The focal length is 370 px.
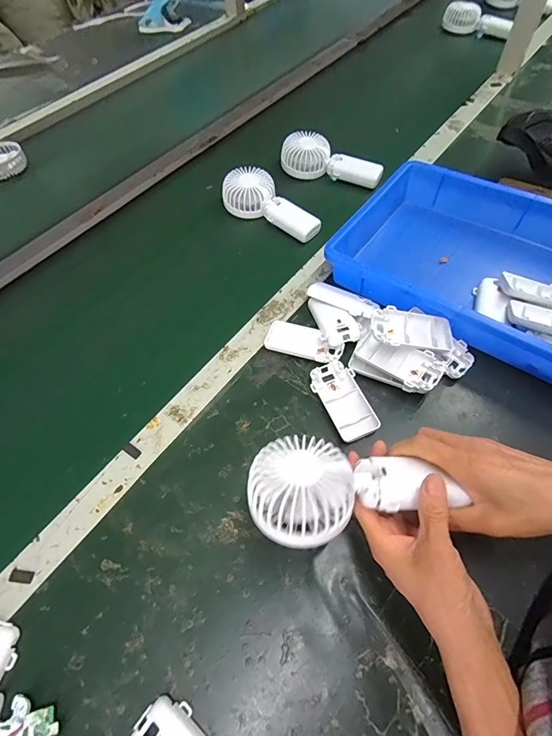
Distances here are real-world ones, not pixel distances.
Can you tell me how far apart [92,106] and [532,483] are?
1.162m

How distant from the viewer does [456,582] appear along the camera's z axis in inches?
10.15

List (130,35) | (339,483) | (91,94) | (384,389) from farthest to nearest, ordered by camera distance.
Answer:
(130,35) > (91,94) > (384,389) > (339,483)

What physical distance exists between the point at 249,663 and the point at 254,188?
626 millimetres

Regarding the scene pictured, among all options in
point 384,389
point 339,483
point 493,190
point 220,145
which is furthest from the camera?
point 220,145

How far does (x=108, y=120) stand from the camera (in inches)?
37.41

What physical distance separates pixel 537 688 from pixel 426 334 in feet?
1.037

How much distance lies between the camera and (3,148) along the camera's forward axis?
78.1cm

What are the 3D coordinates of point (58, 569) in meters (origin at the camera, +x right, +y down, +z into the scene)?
(-0.206, 0.191, 0.355)

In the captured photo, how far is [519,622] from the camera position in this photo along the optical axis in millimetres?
320

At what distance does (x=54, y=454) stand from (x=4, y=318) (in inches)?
9.15

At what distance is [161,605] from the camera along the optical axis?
336 millimetres

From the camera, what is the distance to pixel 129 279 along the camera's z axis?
66.1 centimetres

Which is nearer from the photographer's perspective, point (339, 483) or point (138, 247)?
point (339, 483)

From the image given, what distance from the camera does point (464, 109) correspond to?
78.7 centimetres

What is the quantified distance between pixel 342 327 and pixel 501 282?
0.218m

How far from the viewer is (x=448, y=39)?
112.1 centimetres

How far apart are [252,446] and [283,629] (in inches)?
6.63

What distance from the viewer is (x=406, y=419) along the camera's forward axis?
0.418 meters

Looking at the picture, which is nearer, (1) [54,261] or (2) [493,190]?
(2) [493,190]

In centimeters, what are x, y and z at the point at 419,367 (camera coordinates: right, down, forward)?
(16.5, -0.1, 43.2)

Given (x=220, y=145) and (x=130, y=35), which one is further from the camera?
(x=130, y=35)

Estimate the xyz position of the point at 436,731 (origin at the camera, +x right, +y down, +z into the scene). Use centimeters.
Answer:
(12.1, 27.5, 28.3)
